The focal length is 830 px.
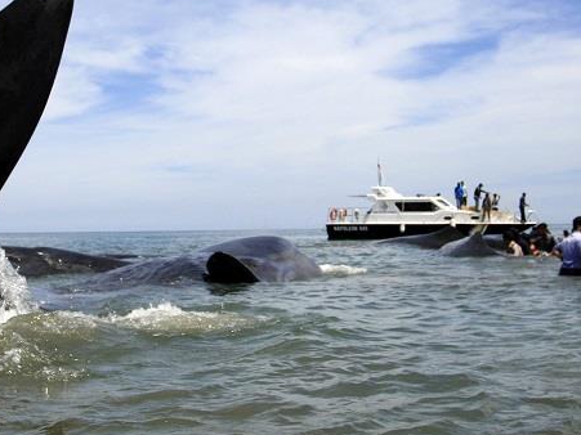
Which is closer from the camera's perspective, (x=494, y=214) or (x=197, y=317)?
(x=197, y=317)

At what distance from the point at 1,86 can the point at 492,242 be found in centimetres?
2709

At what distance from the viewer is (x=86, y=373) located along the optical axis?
534cm

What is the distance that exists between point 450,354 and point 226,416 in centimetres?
271

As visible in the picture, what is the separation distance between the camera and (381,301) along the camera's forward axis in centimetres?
1099

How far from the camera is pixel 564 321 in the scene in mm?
8792

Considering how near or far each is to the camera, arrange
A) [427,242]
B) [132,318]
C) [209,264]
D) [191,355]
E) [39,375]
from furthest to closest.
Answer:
1. [427,242]
2. [209,264]
3. [132,318]
4. [191,355]
5. [39,375]

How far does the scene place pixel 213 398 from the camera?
4.75 m

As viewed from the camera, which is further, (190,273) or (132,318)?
(190,273)

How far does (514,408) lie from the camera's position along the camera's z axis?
465cm

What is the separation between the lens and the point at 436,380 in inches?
216

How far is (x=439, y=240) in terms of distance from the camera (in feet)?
104

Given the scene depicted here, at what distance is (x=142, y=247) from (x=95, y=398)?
4761cm

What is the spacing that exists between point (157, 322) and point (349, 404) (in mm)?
3359

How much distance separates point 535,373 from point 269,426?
7.58 feet

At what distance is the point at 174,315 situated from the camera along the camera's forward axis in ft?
26.6

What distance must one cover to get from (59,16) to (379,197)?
154 ft

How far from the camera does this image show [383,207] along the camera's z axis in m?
50.9

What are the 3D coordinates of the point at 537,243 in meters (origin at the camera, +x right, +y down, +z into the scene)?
(7.25, 0.78, 25.24)

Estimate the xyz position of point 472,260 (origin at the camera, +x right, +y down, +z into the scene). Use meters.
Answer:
(4.80, 1.15, 22.61)

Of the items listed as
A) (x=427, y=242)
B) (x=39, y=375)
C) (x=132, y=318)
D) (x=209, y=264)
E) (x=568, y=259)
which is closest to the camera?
(x=39, y=375)

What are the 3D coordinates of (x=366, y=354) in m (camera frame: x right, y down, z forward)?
(0.58, 1.05, 6.45)

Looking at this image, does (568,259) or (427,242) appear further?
(427,242)
